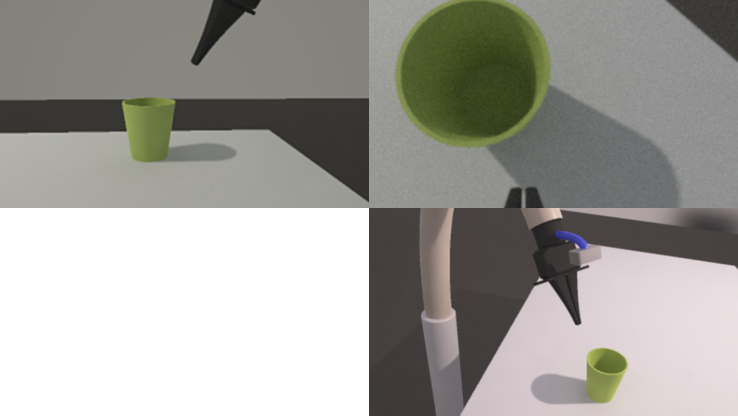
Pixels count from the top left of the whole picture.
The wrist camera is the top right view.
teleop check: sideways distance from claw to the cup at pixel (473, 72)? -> 3.8 centimeters to the left.
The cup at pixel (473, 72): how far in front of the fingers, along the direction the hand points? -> Roughly 17.2 centimeters.
